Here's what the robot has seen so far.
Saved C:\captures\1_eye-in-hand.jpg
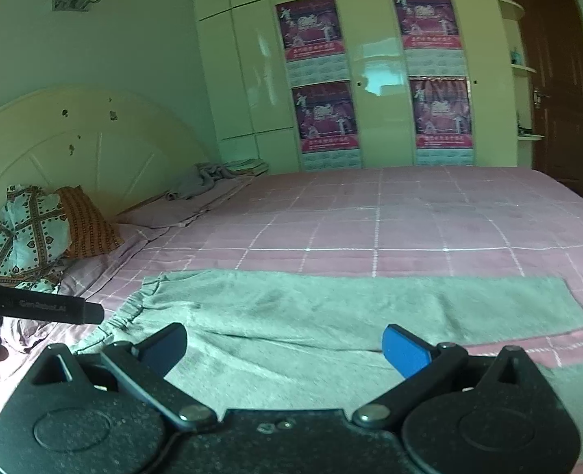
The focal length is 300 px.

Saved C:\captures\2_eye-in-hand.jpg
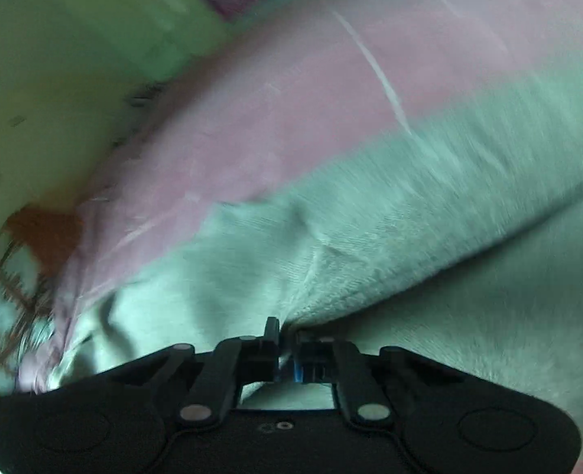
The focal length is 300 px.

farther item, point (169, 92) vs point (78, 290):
point (169, 92)
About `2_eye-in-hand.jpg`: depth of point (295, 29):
0.66m
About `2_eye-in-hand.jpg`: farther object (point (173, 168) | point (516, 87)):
point (173, 168)
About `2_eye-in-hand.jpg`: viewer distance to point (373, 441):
0.05m
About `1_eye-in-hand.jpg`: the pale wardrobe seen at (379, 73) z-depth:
1.63m
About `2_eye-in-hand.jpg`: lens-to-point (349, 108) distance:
0.32m
